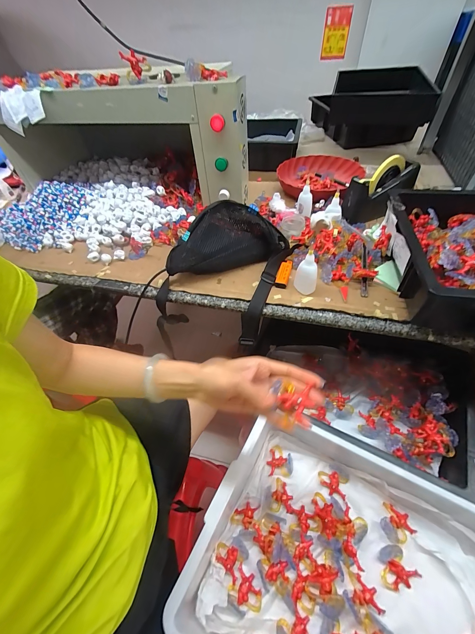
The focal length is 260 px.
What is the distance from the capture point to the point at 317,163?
861mm

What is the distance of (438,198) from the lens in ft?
1.714

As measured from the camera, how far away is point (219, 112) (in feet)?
1.772

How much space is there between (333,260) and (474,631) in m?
0.621

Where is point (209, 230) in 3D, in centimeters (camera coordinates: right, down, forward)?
(-5.8, -18.0, 53.5)

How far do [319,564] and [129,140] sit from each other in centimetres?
127.0

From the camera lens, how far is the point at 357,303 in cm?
48.5

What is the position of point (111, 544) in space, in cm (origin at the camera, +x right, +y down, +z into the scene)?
(-15.2, 27.4, 31.1)

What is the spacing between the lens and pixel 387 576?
0.428 meters

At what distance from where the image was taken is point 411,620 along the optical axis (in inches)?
15.79

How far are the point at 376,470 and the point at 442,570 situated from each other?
0.162 metres

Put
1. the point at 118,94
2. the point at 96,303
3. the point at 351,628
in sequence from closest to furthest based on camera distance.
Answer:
the point at 351,628 < the point at 118,94 < the point at 96,303

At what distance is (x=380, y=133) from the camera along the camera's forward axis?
1.038 metres

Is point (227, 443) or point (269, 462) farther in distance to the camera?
point (227, 443)

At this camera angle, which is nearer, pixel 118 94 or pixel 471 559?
pixel 471 559

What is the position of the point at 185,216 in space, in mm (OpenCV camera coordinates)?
(-142, -277, 711)

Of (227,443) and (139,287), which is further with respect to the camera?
(227,443)

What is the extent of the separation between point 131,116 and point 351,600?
1.008 metres

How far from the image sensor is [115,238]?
666 mm

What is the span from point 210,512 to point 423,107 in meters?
1.316

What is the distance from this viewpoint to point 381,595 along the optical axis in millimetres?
417

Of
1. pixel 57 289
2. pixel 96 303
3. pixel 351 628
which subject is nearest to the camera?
pixel 351 628

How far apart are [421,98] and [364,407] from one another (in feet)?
3.347
